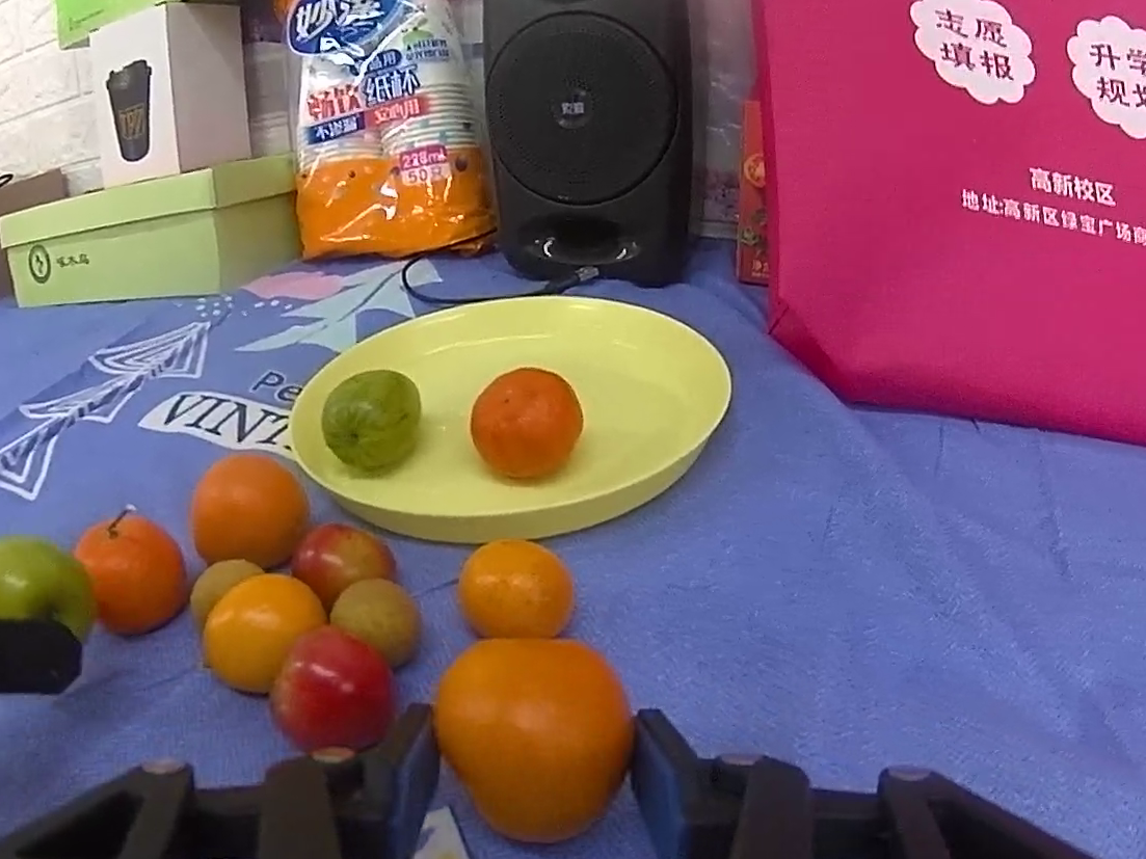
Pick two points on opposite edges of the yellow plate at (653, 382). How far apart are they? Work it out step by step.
True size ~ 17.7 cm
Edge pixels: (291, 435), (727, 404)
Apparent size = sqrt((727 - 291)**2 + (435 - 404)**2) = 437 px
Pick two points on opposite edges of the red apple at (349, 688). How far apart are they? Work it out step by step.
True size ~ 3.0 cm
Edge pixels: (272, 688), (393, 688)
Apparent size = 393 - 272 = 121 px
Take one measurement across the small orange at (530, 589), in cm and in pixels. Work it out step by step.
True size ~ 3.2 cm
Edge pixels: (457, 589), (573, 589)
Apparent size = 573 - 457 = 116 px
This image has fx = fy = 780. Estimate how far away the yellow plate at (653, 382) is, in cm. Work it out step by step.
Depth = focal length * true size / apparent size = 780 * 17.7 / 437 = 31.6 cm
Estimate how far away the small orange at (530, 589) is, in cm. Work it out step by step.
Depth = focal length * true size / apparent size = 780 * 3.2 / 116 = 21.5 cm
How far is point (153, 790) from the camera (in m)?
0.079
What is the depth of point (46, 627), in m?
0.160
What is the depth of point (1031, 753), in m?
0.169
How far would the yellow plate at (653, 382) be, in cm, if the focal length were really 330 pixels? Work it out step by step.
Depth = focal length * true size / apparent size = 330 * 17.7 / 437 = 13.4 cm
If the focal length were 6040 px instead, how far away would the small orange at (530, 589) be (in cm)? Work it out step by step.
Depth = focal length * true size / apparent size = 6040 * 3.2 / 116 = 166.6 cm
